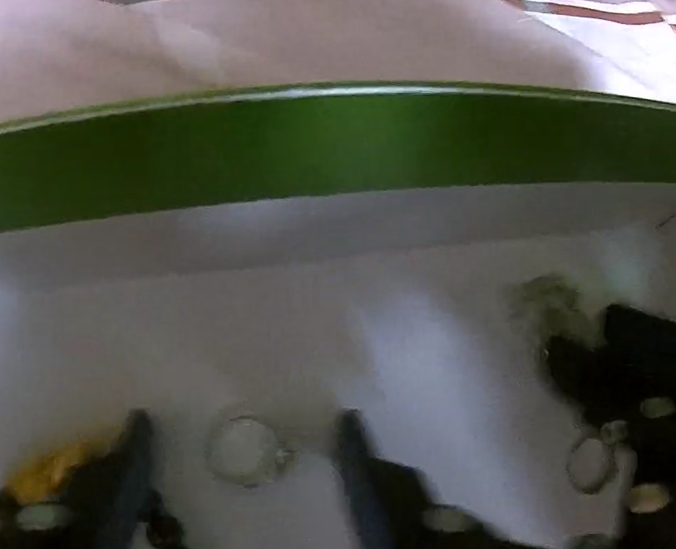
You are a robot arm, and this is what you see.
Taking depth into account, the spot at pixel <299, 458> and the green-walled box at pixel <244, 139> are 8 cm apart.
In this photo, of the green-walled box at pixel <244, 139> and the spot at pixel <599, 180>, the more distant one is the spot at pixel <599, 180>.
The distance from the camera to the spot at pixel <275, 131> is 9 cm.
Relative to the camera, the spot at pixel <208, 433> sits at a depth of 12 cm.
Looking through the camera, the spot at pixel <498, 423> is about 14 cm away.
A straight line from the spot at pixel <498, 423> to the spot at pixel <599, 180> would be 7 cm long.
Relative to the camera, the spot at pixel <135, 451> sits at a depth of 10 cm.
